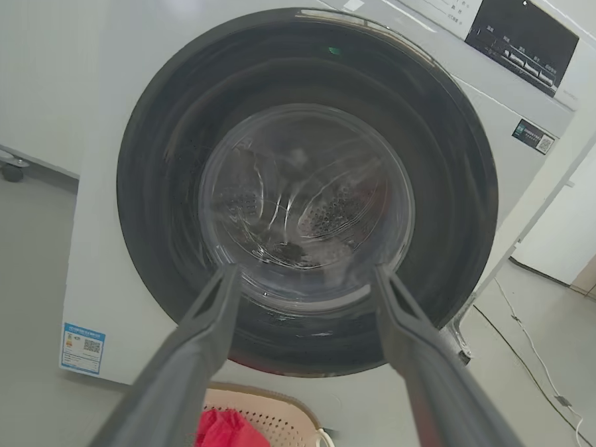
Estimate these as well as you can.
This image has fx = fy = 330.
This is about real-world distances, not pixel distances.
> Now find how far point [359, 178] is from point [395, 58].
approximately 6.3 inches
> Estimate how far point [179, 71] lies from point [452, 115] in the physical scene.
approximately 11.7 inches
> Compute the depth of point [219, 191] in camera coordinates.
approximately 18.2 inches
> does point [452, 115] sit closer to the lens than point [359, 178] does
yep
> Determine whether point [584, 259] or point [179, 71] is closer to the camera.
point [179, 71]
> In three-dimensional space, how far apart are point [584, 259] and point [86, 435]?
approximately 156.6 inches
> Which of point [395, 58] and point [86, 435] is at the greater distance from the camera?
point [86, 435]
